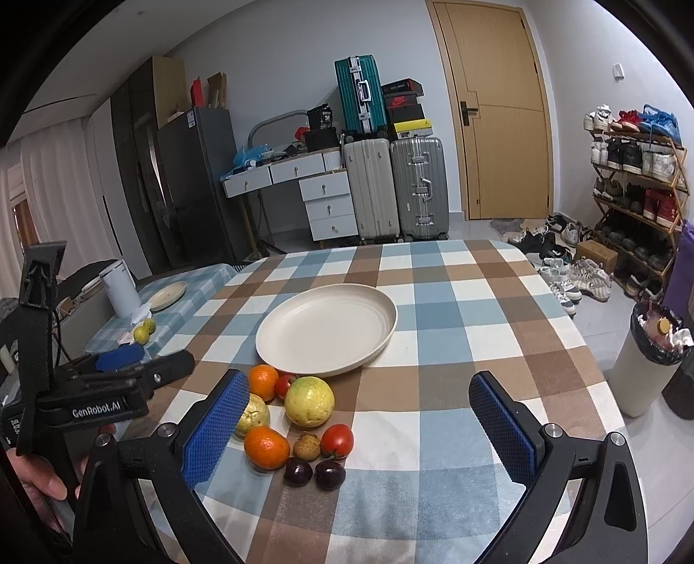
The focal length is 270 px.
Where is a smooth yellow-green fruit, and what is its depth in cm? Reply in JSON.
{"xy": [309, 400], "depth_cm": 22.8}
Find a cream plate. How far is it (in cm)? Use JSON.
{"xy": [328, 329], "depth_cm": 37.8}
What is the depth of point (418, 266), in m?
0.51
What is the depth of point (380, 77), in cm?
158.8
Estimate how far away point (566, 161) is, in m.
1.56
